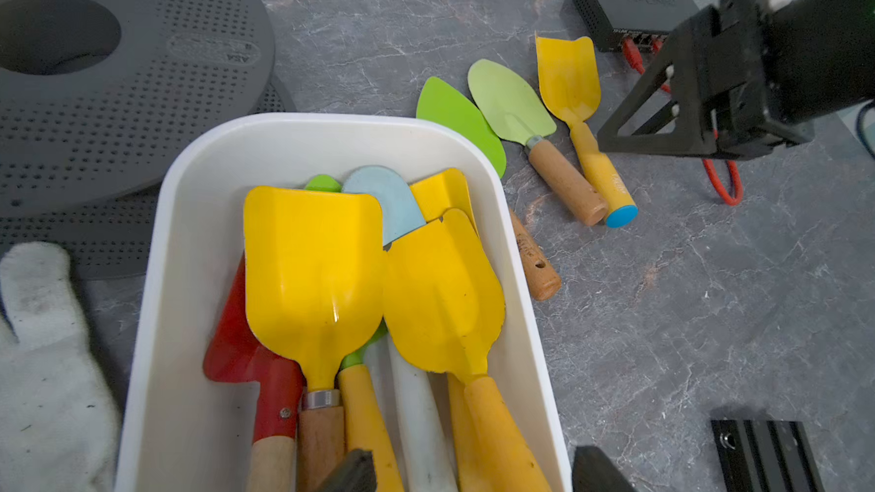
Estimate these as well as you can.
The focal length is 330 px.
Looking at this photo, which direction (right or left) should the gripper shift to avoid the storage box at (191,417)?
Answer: right
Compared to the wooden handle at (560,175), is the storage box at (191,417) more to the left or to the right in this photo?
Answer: left
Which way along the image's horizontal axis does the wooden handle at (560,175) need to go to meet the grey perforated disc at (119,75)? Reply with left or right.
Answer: left
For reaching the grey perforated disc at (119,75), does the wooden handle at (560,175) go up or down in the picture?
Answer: up
